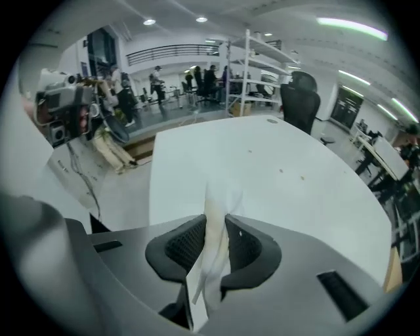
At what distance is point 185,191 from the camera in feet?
0.549

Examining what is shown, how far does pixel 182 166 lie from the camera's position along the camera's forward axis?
0.213 m

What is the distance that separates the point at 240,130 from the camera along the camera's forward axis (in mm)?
331

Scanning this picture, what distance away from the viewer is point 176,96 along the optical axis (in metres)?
3.613

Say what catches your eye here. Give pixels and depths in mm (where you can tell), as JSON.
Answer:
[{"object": "crumpled tissue", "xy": [214, 216], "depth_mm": 108}, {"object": "black chair", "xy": [298, 99]}]

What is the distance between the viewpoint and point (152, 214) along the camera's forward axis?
0.135m

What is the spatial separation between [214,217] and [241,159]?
0.496 feet

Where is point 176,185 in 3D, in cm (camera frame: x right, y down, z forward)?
(-7.2, 3.5, 17.8)

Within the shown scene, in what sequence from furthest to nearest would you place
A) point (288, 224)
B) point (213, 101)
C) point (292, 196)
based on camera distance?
point (213, 101), point (292, 196), point (288, 224)

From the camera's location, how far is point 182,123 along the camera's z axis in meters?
1.960

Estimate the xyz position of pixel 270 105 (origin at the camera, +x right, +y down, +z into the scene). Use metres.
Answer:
(2.080, -2.266, 3.068)

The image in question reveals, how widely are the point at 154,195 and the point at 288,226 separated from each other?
0.229 meters

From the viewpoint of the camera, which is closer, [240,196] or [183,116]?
[240,196]

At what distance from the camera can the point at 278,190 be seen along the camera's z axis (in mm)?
162

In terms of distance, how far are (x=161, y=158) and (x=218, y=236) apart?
0.727 feet

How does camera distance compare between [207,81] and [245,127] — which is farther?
[207,81]

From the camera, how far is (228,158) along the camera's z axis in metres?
0.228

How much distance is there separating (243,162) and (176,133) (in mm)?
259
